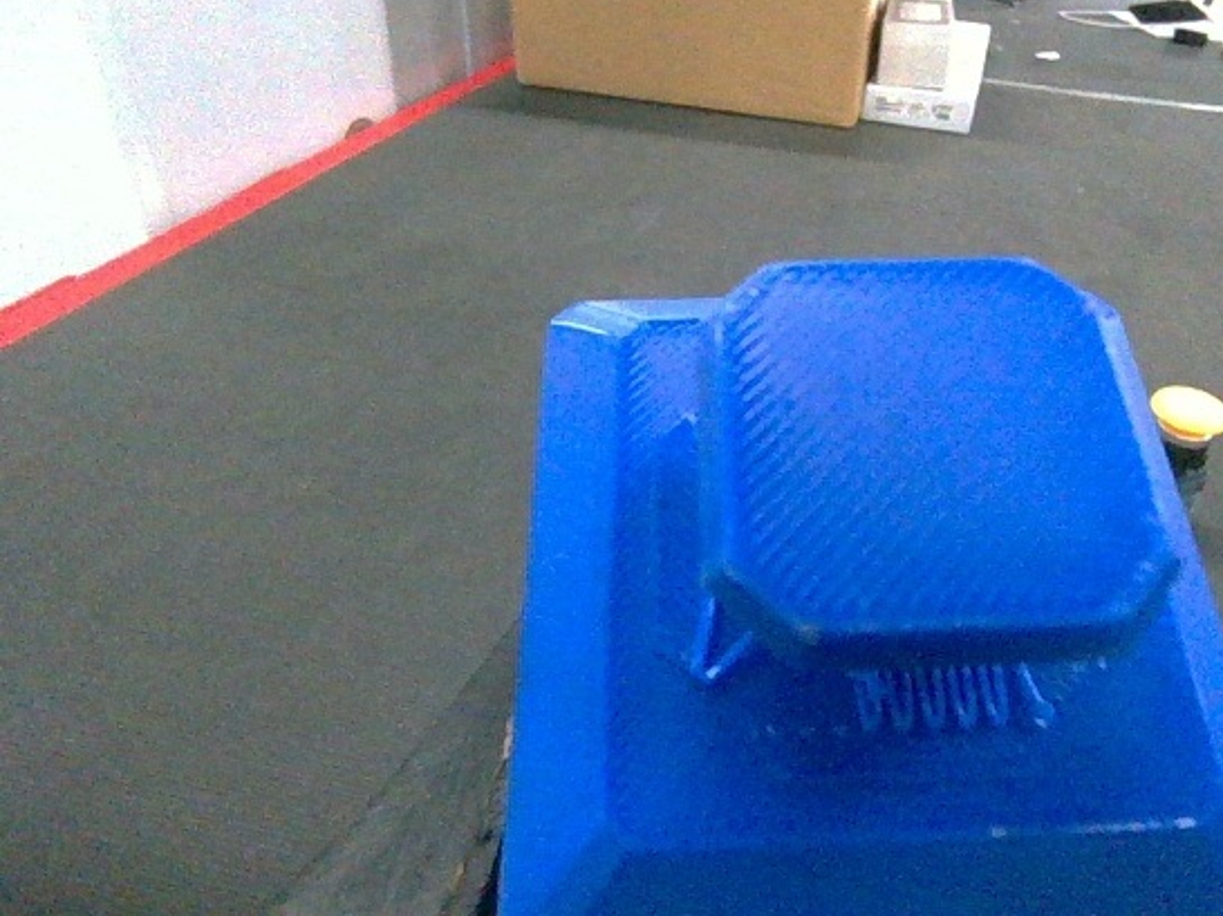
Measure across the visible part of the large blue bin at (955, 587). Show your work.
Real size ≈ 5.2 cm
Opposite edges: (529, 587), (1206, 587)
Size in the image = 1206 - 529 = 677 px
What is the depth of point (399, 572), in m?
0.456
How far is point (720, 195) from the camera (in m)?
0.933
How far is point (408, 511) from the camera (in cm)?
49.5
